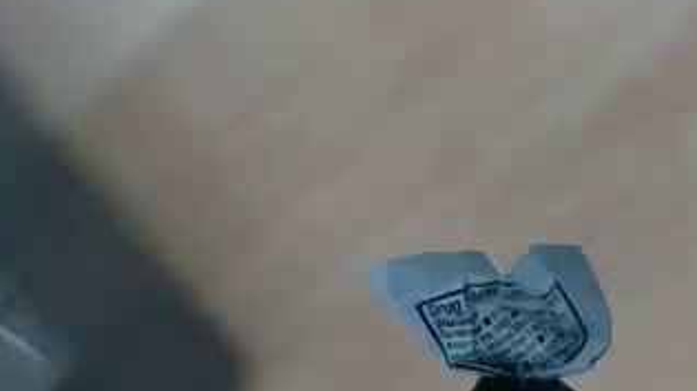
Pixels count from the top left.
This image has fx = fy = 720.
Operator: does the spot at pixel column 693, row 288 exceed 100 millimetres in distance from the camera
Answer in JSON.
Robot: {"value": true}
Operator: Give me the range from the camera to the spot at pixel column 215, row 363. Answer in millimetres. A rough figure will do. Answer in JSON.
Robot: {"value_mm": 184}
Operator: Looking at this photo, is the spot at pixel column 691, row 226 or the spot at pixel column 498, row 372 farther from where the picture was taken? Answer in JSON.
Robot: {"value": "spot at pixel column 691, row 226"}
Operator: What is the true 3D distance from the spot at pixel column 693, row 288 to the spot at pixel column 498, row 372? Answer in millimetres. A rough figure will do. Answer in JSON.
Robot: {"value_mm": 88}
Operator: i need the depth for the spot at pixel column 5, row 210
Answer in millimetres. A rough figure will do. Answer in JSON.
Robot: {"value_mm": 183}
